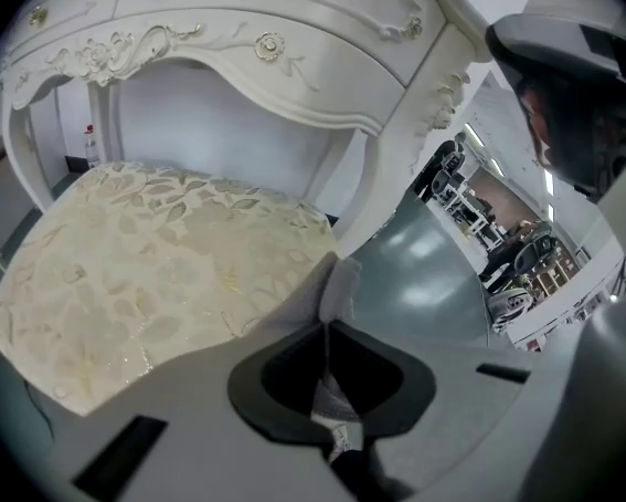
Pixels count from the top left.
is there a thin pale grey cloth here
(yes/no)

Yes.

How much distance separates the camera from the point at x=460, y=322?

~91.9 centimetres.

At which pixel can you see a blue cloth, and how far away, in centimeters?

I can't spot any blue cloth.

